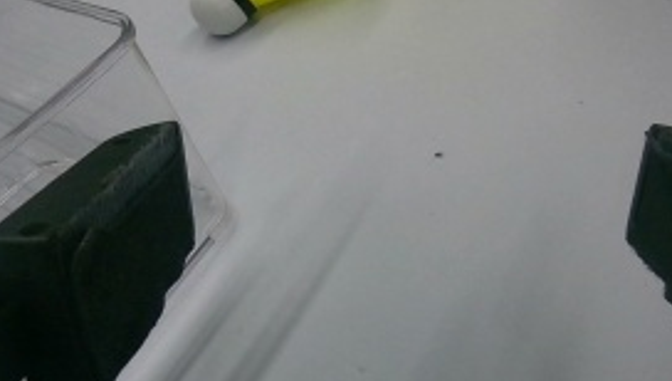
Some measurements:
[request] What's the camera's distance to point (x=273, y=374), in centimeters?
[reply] Roughly 15.3 cm.
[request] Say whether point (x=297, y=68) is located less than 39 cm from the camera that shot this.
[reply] Yep
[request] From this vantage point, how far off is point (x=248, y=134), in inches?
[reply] About 8.5 in from the camera.
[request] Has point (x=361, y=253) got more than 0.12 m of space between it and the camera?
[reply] Yep
